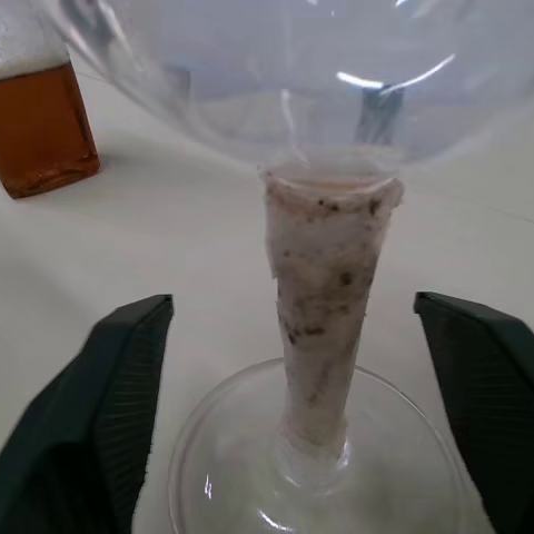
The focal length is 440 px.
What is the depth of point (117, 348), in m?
0.070
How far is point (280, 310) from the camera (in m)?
0.076
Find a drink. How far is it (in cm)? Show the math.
Pixel: (28, 121)
Edges: (13, 77), (44, 192)
Span in the image = √((44 - 13)² + (192 - 77)²) = 119 px
Real span ≈ 5.9 cm
Distance = focal length · real span / span in the image = 440 · 5.9 / 119 = 21.8 cm
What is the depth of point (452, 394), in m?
0.084
